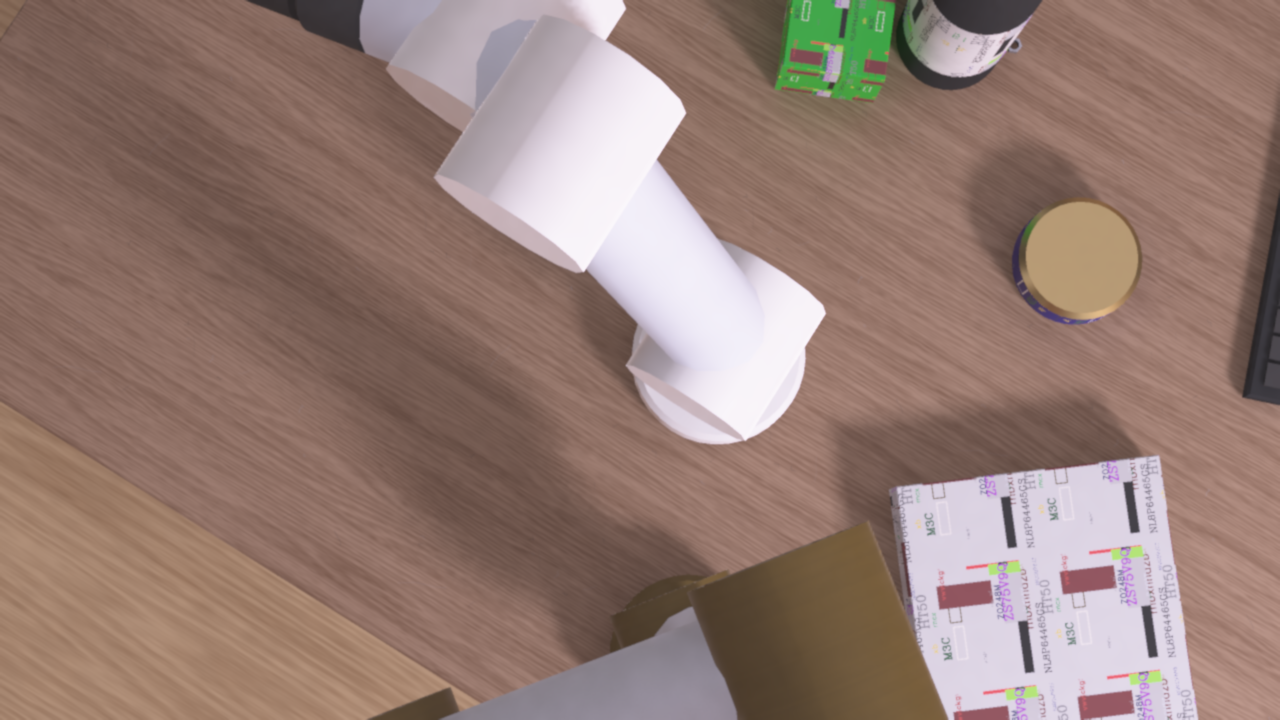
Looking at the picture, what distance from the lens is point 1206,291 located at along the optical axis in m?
1.524

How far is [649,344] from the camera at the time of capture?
1.371 meters

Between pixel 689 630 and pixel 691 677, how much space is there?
0.026 m

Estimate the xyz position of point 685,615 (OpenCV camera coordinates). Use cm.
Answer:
(2.6, 14.5, 123.6)

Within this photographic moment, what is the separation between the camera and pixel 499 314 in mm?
1514

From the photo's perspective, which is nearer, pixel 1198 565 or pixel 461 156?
pixel 461 156

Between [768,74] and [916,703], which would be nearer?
[916,703]

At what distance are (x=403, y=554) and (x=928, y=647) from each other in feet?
1.187

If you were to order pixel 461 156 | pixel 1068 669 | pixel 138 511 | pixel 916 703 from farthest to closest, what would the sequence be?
pixel 138 511
pixel 1068 669
pixel 461 156
pixel 916 703

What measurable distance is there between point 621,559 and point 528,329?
172 mm

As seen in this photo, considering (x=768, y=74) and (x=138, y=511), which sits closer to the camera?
(x=768, y=74)

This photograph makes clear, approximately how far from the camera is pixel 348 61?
1.532 metres

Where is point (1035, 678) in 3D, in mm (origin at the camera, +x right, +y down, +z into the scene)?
(264, 213, 1454)

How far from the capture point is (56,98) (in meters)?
1.526

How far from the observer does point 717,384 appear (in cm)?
134.8

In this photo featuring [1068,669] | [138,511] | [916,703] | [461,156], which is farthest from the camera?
[138,511]

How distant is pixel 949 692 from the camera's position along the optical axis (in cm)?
145.2

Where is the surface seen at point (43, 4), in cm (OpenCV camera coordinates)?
(-42.0, -25.0, 153.3)

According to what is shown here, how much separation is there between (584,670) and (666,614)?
0.373 metres

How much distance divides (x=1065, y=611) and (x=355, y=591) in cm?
48.1

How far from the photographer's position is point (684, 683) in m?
0.913

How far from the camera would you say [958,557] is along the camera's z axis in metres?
1.463

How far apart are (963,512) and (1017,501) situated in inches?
1.47
